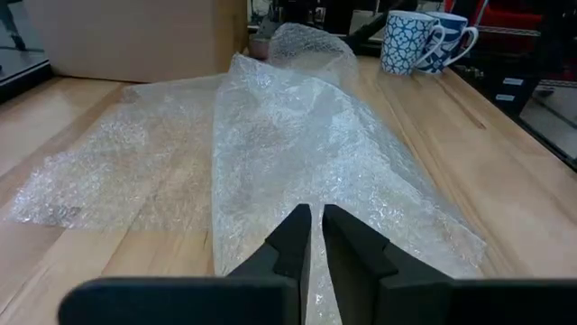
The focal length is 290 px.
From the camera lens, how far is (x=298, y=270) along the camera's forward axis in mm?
60

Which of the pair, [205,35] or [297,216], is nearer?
[297,216]

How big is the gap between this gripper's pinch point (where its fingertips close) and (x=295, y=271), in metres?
0.051

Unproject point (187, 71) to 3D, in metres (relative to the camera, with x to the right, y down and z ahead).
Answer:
(-0.154, -0.139, 0.431)

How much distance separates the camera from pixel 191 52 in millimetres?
417

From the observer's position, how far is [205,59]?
0.425m

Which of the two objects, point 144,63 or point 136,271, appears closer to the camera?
point 136,271

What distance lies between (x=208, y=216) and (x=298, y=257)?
0.180m

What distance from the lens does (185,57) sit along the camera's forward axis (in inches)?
16.52

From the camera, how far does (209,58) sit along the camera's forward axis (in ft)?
1.397

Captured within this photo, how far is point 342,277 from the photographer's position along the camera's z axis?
8.2cm

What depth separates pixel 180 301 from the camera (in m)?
0.035

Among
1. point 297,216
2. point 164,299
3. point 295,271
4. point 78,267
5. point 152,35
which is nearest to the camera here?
point 164,299

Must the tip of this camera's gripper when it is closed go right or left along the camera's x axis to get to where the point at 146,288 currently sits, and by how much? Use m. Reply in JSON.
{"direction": "left", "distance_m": 0.027}

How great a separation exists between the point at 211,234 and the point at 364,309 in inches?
6.79

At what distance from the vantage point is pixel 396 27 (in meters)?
0.567

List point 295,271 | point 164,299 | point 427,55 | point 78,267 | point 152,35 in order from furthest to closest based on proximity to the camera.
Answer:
point 427,55, point 152,35, point 78,267, point 295,271, point 164,299

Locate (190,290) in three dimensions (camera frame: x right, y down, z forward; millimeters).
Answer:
(-12, 15, 35)

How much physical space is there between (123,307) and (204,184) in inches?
9.04

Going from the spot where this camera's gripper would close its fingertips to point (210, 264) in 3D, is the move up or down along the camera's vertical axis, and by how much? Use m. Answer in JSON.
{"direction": "down", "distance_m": 0.049}

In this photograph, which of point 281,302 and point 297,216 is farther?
point 297,216

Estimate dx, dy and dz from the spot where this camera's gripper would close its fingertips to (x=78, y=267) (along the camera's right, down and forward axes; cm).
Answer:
(-15.0, 4.8, 8.1)

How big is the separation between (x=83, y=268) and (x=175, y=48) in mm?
321

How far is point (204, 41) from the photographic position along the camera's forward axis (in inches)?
16.13

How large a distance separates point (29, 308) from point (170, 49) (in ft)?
1.131

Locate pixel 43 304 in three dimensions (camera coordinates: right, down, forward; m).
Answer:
(-0.147, 0.082, 0.171)

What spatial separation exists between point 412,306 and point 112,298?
0.138 ft
